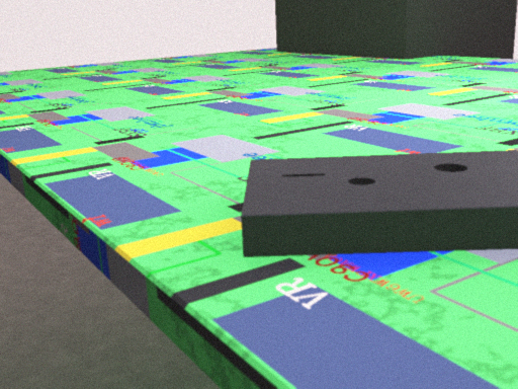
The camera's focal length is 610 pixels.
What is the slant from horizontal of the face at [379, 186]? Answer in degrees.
1
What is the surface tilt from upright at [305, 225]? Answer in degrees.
0
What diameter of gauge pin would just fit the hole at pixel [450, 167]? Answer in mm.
22
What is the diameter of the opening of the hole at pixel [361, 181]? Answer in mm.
17
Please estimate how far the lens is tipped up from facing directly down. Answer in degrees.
73
